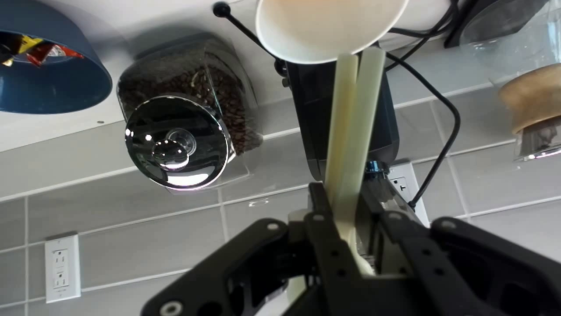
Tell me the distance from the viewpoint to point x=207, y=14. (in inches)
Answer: Approximately 16.6 in.
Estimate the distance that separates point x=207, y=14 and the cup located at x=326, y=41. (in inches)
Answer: Around 10.1 in.
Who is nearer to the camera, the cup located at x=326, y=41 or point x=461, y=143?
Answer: That would be the cup located at x=326, y=41.
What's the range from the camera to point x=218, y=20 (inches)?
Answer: Approximately 17.3 in.
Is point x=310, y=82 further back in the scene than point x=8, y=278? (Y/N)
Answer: N
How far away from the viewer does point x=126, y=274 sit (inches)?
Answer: Estimated at 24.4 in.
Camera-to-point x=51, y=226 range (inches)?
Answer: Estimated at 26.3 in.
